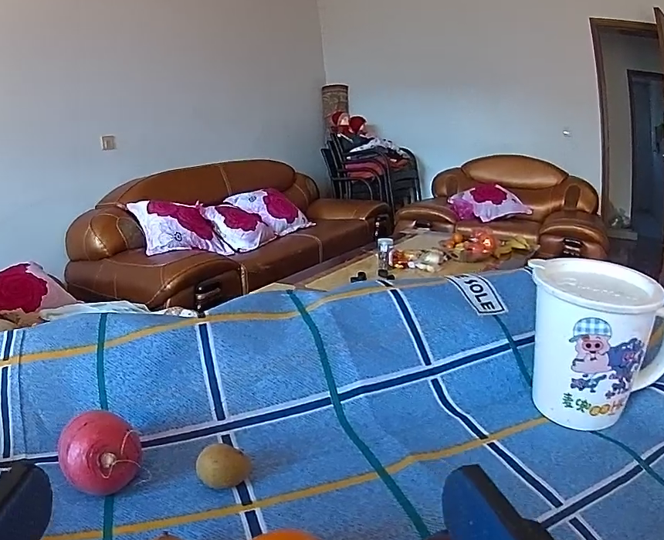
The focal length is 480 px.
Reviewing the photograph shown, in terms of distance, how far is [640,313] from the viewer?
0.816 ft

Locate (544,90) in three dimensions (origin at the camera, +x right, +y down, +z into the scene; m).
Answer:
(1.827, -1.523, 3.513)

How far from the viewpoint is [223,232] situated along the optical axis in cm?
249.0

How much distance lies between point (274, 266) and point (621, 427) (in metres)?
2.22

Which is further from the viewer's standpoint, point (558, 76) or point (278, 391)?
point (558, 76)

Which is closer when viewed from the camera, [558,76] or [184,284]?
[184,284]

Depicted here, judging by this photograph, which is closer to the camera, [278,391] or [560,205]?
[278,391]

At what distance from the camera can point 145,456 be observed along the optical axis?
0.873 ft

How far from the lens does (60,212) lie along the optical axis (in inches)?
91.83

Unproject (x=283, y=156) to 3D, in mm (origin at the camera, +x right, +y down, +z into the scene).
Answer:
(-387, -971, 3960)

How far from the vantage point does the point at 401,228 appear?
11.104 ft

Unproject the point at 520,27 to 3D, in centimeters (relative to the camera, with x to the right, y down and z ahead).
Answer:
(168.9, -209.1, 347.1)

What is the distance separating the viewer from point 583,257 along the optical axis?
2705 mm

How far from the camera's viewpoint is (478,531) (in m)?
0.09

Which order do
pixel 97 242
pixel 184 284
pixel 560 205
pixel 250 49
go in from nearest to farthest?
pixel 184 284, pixel 97 242, pixel 560 205, pixel 250 49

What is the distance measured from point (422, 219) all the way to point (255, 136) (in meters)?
1.45

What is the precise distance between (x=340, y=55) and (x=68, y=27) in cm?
274.5

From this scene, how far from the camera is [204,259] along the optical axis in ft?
7.03

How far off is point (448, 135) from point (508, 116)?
1.912 feet

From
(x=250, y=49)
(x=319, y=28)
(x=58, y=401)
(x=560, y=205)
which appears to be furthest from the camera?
(x=319, y=28)

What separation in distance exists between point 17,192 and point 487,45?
12.248 feet

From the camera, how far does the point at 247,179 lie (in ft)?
10.60

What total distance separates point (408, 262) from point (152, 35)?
232.2 centimetres
